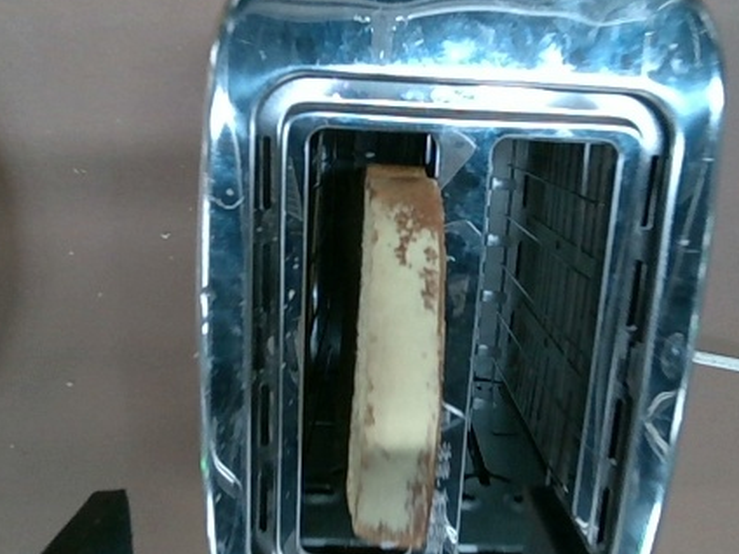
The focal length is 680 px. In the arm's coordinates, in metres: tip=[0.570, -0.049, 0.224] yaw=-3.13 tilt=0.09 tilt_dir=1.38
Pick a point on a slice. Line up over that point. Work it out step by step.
Slice: at (400, 323)
Spot straight below the gripper: (343, 372)
Offset right in the image ≈ 0.018 m
Offset up in the image ≈ 0.044 m
Image right, in the arm's axes = (cos(yaw), sin(yaw)) = (cos(-3.13), sin(-3.13)) = (-1.000, -0.012)
Image up, in the arm's axes = (-sin(yaw), cos(yaw)) = (0.012, -1.000)
Move = offset right · image right + offset up · image up = 0.018 · (-1.000, -0.012) + 0.044 · (0.012, -1.000) = (-0.017, -0.044) m
Goal = tip + move = (0.570, -0.049) + (-0.017, -0.044) = (0.553, -0.093) m
Distance to move = √((-0.017)² + (-0.044)²) = 0.047 m
Lined up already (within 0.02 m)? 0.047 ≥ 0.02, so no
